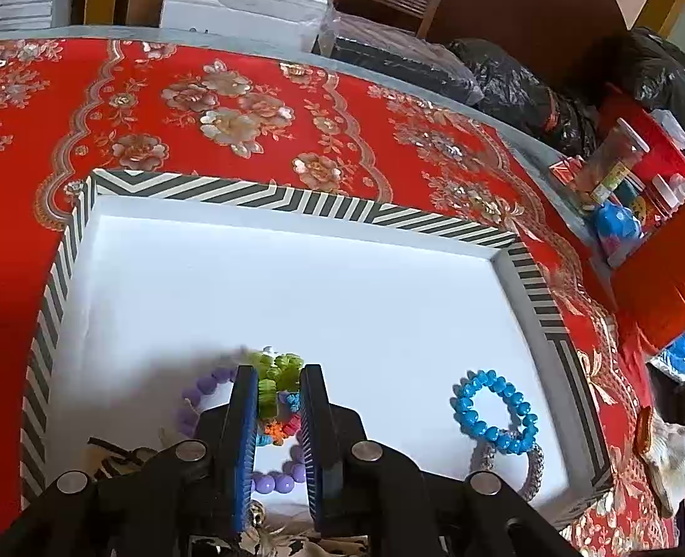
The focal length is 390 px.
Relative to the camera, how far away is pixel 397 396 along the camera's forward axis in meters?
0.21

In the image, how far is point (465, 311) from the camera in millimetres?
281

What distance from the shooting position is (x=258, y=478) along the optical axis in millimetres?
152

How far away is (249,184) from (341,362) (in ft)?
0.37

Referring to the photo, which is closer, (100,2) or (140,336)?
(140,336)

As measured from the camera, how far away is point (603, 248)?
1.733ft

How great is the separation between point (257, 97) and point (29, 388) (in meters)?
0.34

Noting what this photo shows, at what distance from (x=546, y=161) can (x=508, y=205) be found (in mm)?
342

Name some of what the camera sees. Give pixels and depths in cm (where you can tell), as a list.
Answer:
- patterned cloth pouch [281,553]: 11.9 cm
- blue bead bracelet [495,412]
- purple bead bracelet [203,390]
- silvery woven bangle [510,465]
- white tray [312,283]: 23.5 cm
- multicoloured bead bracelet [279,390]

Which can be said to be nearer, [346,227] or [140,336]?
[140,336]

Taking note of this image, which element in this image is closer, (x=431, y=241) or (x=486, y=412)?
(x=486, y=412)

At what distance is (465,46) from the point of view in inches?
28.62

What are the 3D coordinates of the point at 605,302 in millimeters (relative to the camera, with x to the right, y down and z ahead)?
(323, 29, 390)

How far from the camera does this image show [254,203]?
22.6 cm

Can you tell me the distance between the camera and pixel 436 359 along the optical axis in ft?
0.79

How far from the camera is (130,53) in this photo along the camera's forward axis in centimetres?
32.6

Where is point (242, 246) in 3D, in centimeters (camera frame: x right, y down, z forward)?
(-6.1, -2.0, 22.8)

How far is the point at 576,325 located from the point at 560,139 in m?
0.76
